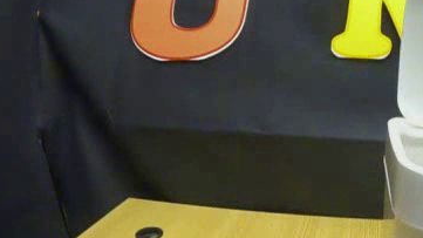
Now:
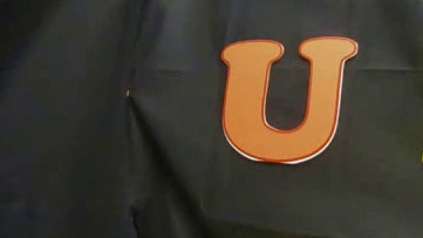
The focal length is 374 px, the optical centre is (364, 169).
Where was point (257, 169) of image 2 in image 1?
[163, 70]
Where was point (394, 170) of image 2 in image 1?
[302, 59]
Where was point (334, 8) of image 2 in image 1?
out of view
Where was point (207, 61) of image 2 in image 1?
out of view
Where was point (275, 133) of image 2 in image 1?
[183, 31]
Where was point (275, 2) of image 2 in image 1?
out of view
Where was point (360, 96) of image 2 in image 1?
out of view
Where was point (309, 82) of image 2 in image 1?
out of view
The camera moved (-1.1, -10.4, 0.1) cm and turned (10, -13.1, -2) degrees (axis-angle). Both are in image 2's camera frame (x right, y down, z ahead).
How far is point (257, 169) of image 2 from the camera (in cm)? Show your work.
In image 1: (163, 70)
Lens distortion: too large to triangulate
Depth by eye: about 71.4 cm
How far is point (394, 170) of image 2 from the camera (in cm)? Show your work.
In image 1: (302, 59)
Lens distortion: too large to triangulate
Depth by eye: about 66.3 cm
